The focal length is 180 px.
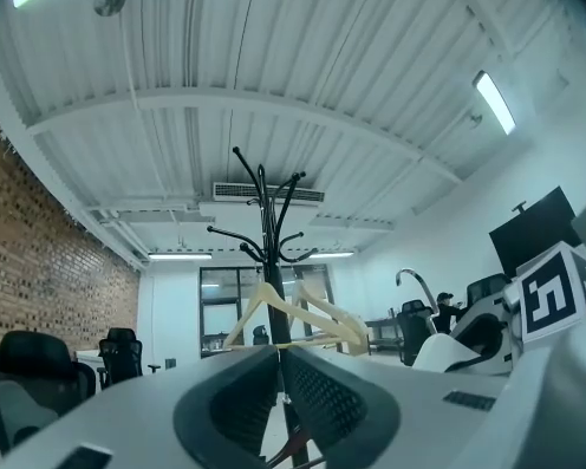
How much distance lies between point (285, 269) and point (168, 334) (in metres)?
4.875

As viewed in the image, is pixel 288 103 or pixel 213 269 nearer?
pixel 288 103

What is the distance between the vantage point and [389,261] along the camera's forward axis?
20.097ft

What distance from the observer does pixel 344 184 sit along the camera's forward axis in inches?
160.93

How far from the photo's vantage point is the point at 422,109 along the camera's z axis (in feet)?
8.035

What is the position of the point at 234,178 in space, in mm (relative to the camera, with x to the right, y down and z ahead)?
(-1123, -1097, 3381)

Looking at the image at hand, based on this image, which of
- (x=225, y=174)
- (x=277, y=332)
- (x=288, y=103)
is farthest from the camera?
(x=225, y=174)

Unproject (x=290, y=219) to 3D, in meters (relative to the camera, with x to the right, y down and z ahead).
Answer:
(-0.065, -0.352, 4.107)

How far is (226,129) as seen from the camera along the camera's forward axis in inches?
97.32

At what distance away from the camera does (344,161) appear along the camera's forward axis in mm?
3451

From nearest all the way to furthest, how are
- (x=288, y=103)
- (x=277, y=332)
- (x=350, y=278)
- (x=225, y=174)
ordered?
(x=277, y=332) → (x=288, y=103) → (x=225, y=174) → (x=350, y=278)

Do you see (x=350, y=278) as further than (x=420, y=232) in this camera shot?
Yes

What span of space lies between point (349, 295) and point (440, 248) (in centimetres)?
396.3

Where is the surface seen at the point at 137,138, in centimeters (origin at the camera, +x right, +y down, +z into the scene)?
(-237.4, -156.5, 213.2)

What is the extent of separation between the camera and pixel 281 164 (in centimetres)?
330.5

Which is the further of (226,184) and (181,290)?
(181,290)

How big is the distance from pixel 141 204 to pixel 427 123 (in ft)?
18.532

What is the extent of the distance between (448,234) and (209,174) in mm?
6057

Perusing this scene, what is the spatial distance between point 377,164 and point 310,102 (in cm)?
203.1

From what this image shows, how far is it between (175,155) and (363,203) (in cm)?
451.4

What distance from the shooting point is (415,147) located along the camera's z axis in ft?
10.185

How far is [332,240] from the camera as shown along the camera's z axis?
21.561 feet

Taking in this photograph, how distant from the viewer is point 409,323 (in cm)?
298.0
